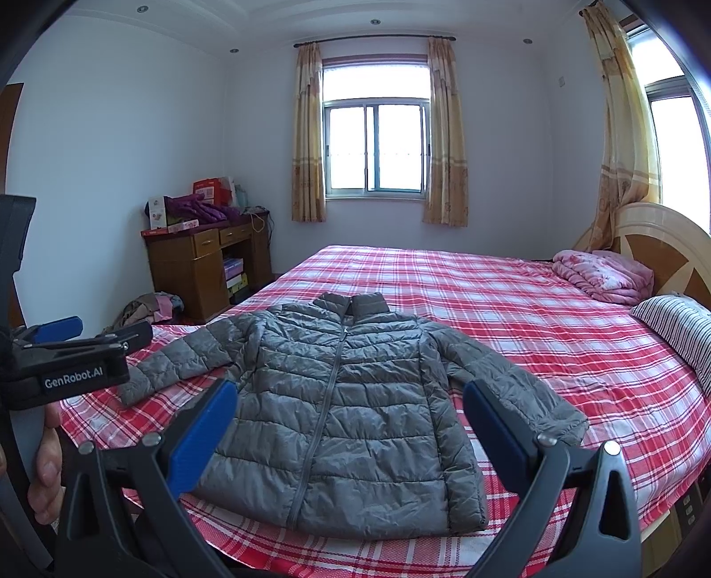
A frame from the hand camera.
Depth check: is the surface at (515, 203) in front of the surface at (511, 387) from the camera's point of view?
no
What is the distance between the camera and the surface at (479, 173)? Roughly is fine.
2.0 m
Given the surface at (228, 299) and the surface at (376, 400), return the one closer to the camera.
the surface at (376, 400)
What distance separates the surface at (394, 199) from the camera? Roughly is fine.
2.3 m
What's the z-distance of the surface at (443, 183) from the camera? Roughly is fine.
2.0 m
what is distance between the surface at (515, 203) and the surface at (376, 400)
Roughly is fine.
2.4 m
